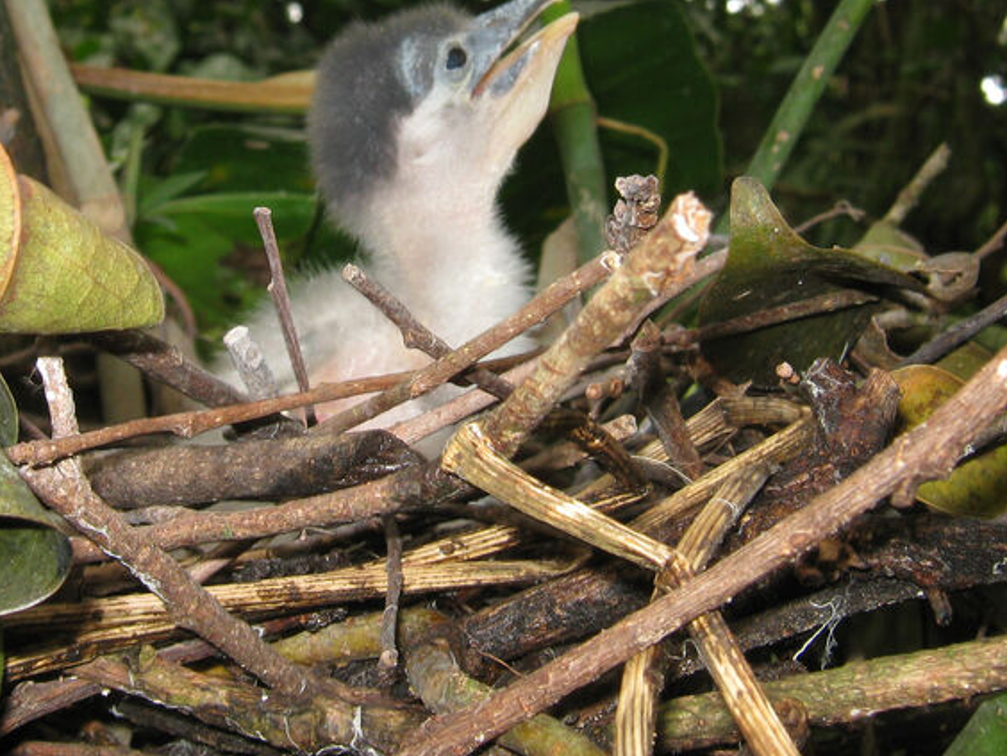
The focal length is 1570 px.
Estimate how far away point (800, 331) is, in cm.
40.5
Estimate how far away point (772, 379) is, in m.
0.409
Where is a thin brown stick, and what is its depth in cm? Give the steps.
Position in the image: (152, 558)
Opposite edges: (38, 361), (302, 697)
Span in the image = √((302 - 38)² + (697 - 361)²) = 427 px
True span ≈ 8.8 cm
Depth = focal length × true span / span in the image = 1570 × 8.8 / 427 = 32.4 cm
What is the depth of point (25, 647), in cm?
38.9
